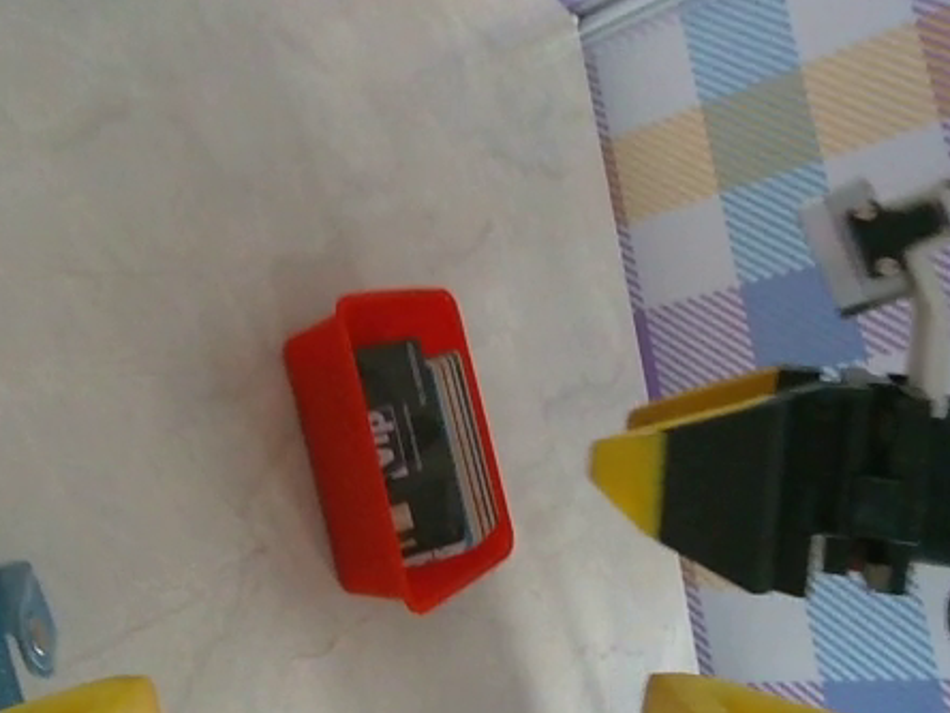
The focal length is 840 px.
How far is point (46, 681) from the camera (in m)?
0.249
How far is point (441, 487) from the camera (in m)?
0.368
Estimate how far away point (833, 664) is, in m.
0.703
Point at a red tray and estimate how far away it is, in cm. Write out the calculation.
Position in the image: (388, 315)
Endpoints: (362, 295), (438, 602)
Apparent size = √((438 − 362)² + (602 − 295)²) = 316 px
Physical size ≈ 13.0 cm
Depth = focal length × physical size ÷ apparent size = 840 × 13.0 ÷ 316 = 34.6 cm
